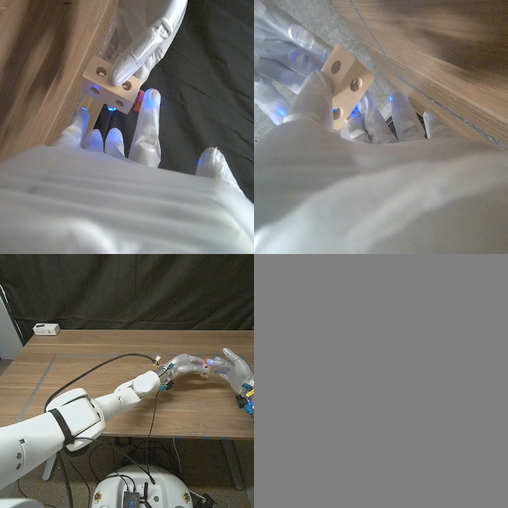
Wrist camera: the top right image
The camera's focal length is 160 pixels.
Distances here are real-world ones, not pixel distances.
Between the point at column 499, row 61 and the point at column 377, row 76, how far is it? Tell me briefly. Looks like 0.613 m.
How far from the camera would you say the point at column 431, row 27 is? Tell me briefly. That's 0.184 m.
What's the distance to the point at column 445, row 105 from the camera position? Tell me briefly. About 0.331 m from the camera.
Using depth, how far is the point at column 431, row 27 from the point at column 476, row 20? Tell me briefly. Roughly 0.064 m.
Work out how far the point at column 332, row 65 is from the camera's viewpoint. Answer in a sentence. The camera is 0.129 m from the point at column 332, row 65.
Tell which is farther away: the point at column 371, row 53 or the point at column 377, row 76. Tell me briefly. The point at column 377, row 76, I'd say.
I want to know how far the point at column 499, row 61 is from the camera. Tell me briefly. Somewhere near 0.138 m.
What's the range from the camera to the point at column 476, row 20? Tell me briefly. Estimated at 0.129 m.
